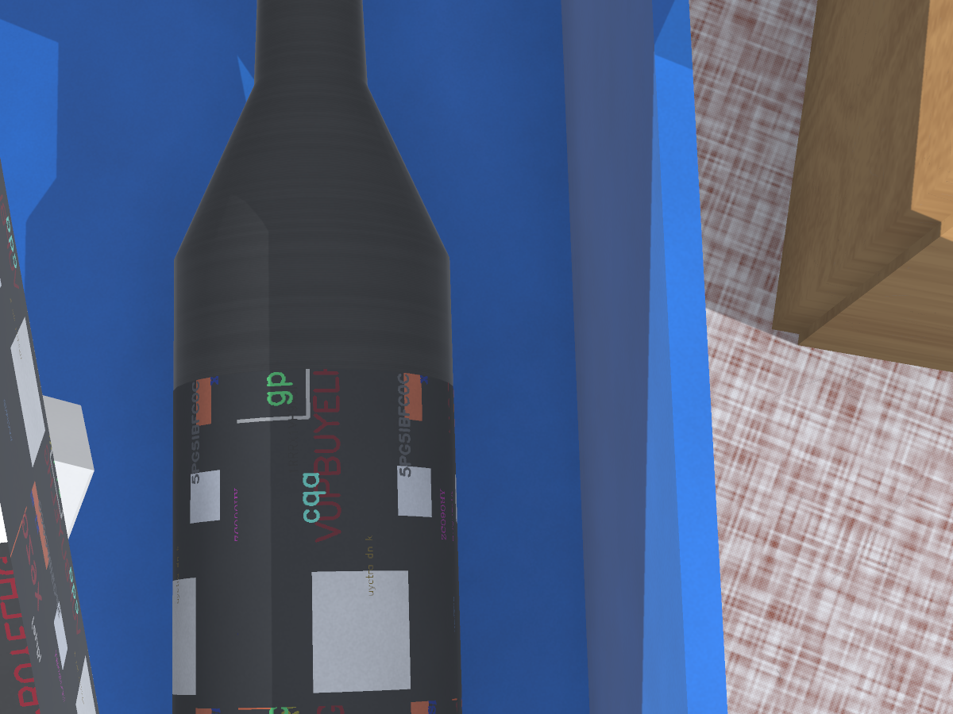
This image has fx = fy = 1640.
estimated depth of the spot at pixel (530,677)	47.4 centimetres.
est. distance the spot at pixel (148,566) to the spot at pixel (530,677)	11.5 centimetres.
sensor-to-spot at pixel (464,550) distance	47.9 centimetres.
the spot at pixel (464,550) → the spot at pixel (163,518) length	8.8 centimetres.
depth to the spot at pixel (480,523)	48.1 centimetres.
